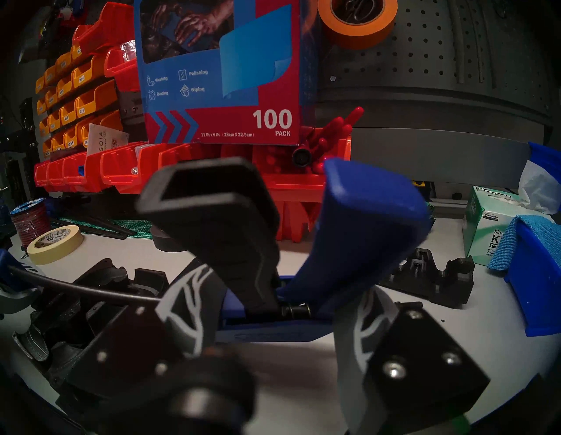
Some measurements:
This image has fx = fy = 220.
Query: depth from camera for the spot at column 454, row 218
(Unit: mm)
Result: Roughly 358 millimeters from the viewpoint.
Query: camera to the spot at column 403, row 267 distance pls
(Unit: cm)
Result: Close to 21.8 centimeters.
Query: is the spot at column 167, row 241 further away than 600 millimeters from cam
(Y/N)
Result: N
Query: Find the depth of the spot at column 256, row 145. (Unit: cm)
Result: I'd estimate 22.8 centimeters.
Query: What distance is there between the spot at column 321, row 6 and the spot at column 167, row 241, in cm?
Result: Roughly 40.9 centimeters in a straight line.
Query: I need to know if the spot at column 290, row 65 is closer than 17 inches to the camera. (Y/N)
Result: Y
